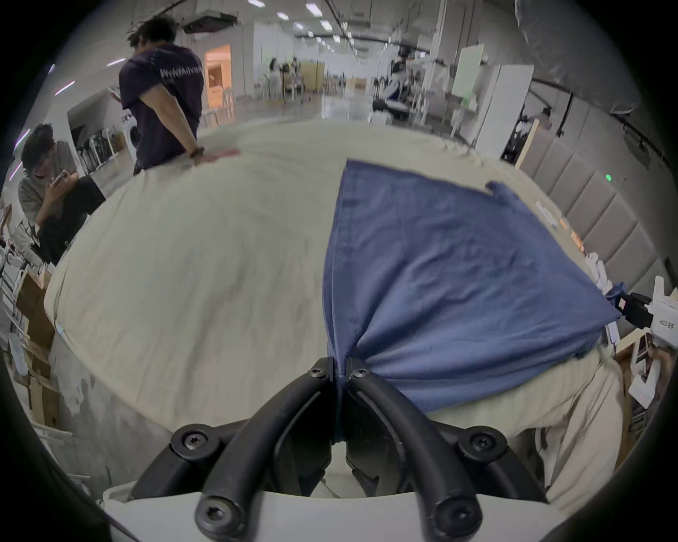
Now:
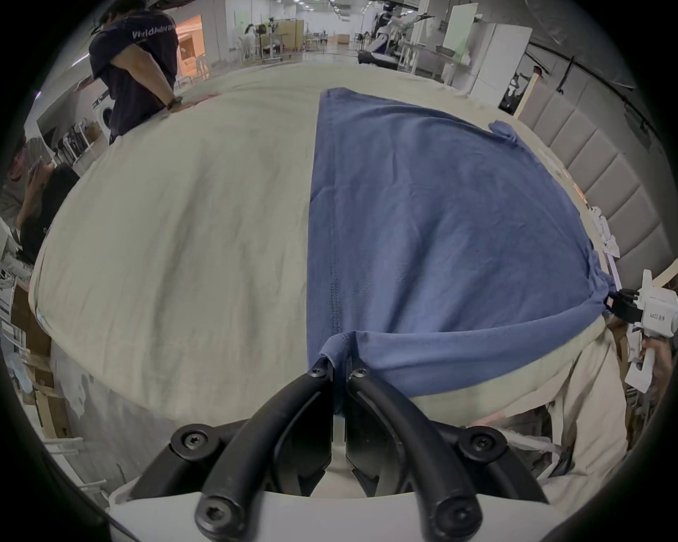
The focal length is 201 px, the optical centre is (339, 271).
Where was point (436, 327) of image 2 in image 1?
hidden
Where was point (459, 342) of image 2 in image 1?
hidden
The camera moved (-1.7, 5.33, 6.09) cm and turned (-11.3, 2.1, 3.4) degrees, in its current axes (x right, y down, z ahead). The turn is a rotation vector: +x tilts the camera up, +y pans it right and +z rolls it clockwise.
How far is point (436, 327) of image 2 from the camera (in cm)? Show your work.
Same point in image 1: hidden, so can't triangulate
Depth by eye ~ 13.2 cm
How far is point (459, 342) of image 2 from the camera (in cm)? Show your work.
Same point in image 1: hidden, so can't triangulate
Depth by eye ~ 12.6 cm
